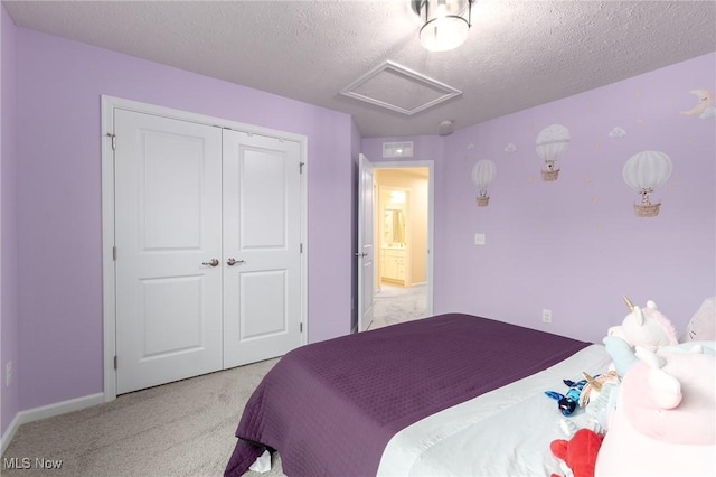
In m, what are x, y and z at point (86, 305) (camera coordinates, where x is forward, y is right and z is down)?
(2.08, -1.79, 0.44)

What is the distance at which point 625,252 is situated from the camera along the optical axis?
2.53 meters

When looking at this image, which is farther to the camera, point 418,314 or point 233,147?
point 418,314

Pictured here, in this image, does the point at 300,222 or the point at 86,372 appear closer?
the point at 86,372

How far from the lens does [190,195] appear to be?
245 cm

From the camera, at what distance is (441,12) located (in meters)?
1.60

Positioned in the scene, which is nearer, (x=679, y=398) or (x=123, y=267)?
(x=679, y=398)

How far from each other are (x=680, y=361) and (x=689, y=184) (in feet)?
8.22

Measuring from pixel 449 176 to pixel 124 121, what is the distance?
321 cm

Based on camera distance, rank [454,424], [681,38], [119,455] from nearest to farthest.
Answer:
[454,424]
[119,455]
[681,38]

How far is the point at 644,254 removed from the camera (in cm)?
244

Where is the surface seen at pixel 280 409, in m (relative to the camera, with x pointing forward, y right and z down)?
(1.31, -0.32, 0.71)

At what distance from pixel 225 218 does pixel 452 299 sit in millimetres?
2704

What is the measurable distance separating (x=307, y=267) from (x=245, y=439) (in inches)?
68.5

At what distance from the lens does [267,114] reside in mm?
2789

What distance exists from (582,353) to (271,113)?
2.78 metres

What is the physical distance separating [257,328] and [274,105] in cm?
198

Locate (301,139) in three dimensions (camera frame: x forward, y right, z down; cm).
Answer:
(297, -53, -93)

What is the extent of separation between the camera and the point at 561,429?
0.90m

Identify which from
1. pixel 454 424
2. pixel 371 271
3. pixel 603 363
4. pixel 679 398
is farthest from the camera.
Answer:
pixel 371 271

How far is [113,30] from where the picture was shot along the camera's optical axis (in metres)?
1.93

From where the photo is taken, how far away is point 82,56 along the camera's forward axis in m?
2.06

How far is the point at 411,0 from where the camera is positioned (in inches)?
64.4
